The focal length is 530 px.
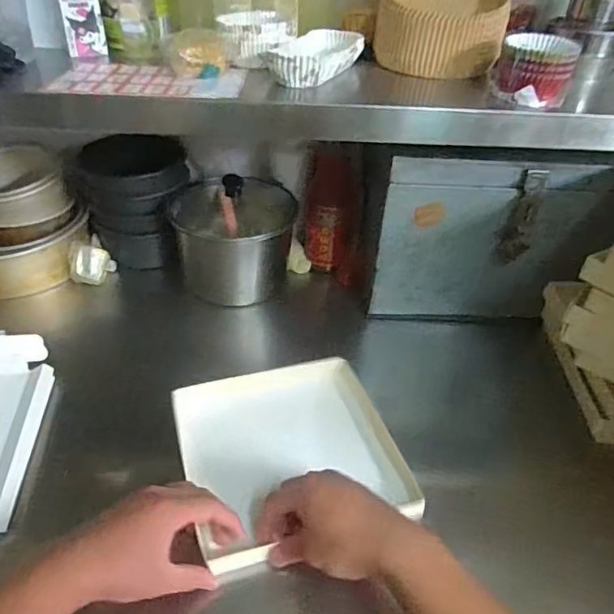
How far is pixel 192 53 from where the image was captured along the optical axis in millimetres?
590

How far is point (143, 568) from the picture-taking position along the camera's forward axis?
42.1 cm

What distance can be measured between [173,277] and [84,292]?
14.2 cm

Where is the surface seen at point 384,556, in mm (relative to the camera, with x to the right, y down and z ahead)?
(60, 195, 405)

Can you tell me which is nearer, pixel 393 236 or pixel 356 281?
pixel 393 236

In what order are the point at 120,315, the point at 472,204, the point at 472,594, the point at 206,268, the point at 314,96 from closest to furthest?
the point at 472,594 < the point at 314,96 < the point at 472,204 < the point at 206,268 < the point at 120,315

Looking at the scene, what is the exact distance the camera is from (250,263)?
0.79 meters

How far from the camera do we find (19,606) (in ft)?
1.23

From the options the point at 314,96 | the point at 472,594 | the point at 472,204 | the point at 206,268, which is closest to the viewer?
the point at 472,594

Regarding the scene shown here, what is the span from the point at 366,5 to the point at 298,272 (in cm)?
38.2

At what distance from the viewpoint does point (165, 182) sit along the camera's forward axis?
2.650ft

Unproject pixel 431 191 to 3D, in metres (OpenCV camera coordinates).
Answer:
(0.153, -0.143, 0.667)

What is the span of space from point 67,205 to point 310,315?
0.44 meters

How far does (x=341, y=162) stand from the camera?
806mm

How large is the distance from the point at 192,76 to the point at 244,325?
0.40 metres

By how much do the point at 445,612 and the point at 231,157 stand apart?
0.74 m

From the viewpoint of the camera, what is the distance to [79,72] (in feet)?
2.03

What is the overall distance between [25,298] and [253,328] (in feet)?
1.19

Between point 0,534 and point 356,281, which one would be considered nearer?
point 0,534

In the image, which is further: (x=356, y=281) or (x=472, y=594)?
(x=356, y=281)

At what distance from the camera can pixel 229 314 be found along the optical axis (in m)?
0.86

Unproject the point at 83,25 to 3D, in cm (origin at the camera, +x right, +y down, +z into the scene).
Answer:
(-26.9, -33.8, 64.4)

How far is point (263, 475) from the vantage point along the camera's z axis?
556 millimetres
